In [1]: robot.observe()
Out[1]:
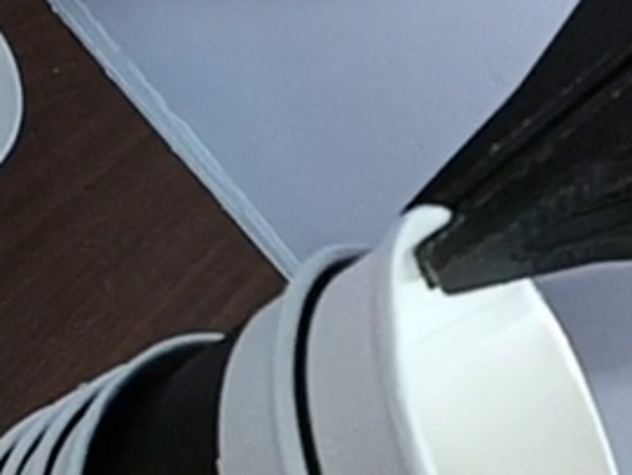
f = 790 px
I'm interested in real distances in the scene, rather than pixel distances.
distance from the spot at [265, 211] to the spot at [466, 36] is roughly 189 millimetres
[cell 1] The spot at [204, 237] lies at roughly 446 millimetres from the camera.
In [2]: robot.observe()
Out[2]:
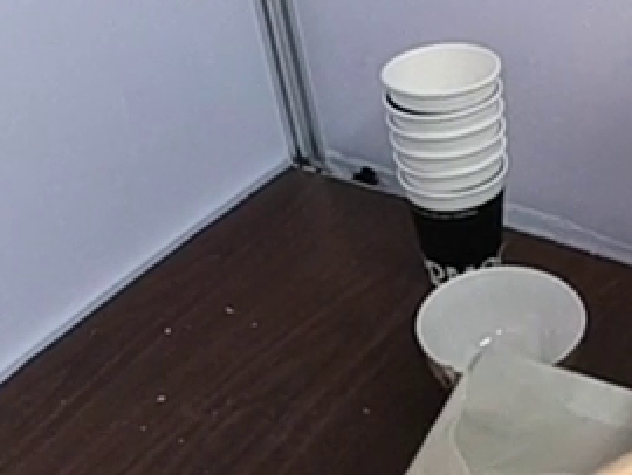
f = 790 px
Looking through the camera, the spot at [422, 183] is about 594 millimetres away.
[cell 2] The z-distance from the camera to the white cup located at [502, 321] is 565 millimetres.
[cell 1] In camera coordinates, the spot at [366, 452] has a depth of 95 millimetres.
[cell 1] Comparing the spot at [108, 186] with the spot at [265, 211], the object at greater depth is the spot at [265, 211].
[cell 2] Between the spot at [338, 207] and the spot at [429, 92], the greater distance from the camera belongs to the spot at [338, 207].
